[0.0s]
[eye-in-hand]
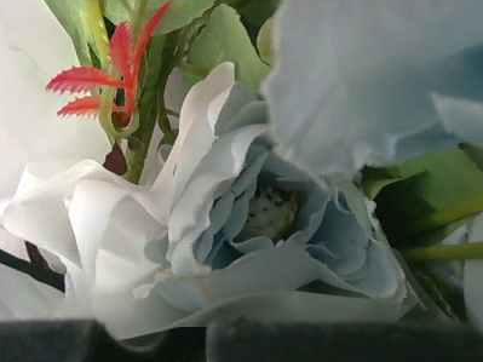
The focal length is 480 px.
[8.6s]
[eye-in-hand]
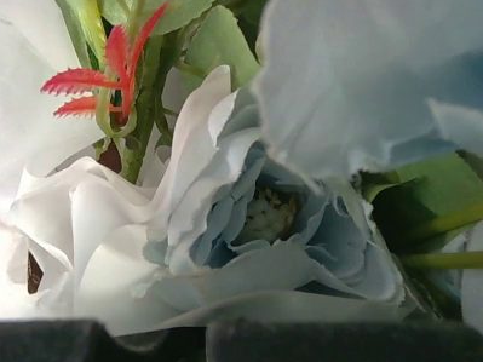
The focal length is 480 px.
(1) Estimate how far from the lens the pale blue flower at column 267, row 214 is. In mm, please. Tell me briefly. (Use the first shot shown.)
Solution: About 88 millimetres from the camera.
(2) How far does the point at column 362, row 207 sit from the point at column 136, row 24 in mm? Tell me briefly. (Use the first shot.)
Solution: Just about 50 millimetres.
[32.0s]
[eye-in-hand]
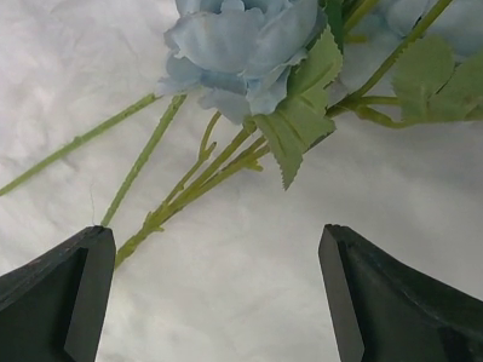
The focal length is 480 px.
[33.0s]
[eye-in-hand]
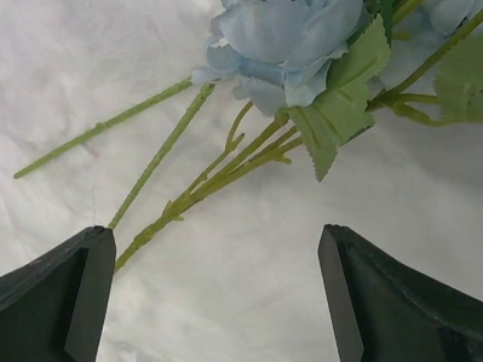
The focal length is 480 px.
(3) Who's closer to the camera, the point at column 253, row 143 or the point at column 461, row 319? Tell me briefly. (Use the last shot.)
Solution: The point at column 461, row 319 sits closer.
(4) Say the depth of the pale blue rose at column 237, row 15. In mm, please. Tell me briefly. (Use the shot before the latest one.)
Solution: The camera is 128 millimetres from the pale blue rose at column 237, row 15.
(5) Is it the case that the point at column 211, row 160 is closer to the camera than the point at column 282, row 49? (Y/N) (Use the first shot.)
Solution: N
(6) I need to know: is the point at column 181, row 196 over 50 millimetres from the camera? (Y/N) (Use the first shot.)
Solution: Y
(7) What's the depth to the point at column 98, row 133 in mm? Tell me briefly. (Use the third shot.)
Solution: Maybe 312 millimetres.
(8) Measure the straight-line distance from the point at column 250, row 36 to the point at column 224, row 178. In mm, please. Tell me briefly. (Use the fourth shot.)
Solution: Straight line: 117 millimetres.
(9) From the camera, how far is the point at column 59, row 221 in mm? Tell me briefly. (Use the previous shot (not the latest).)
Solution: It's 366 millimetres away.
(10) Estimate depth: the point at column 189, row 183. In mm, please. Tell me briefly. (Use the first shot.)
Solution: About 77 millimetres.
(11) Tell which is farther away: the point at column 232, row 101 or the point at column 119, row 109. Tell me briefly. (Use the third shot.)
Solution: The point at column 119, row 109 is further.
